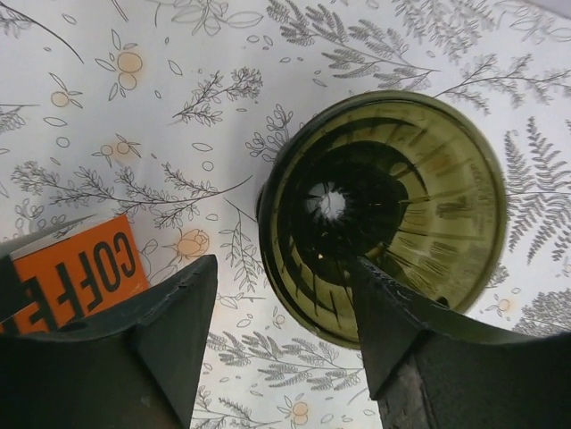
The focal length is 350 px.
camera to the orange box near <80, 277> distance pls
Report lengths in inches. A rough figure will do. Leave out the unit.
6

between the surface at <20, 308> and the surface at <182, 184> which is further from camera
surface at <182, 184>

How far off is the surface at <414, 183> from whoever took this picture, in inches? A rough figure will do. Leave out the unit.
7

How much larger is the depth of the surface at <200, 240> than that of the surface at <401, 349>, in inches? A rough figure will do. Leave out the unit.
5

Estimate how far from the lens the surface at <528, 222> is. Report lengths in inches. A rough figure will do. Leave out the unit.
10

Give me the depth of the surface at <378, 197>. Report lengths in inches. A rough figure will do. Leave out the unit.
8

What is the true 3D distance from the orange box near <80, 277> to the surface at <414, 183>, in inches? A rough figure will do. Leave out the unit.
6

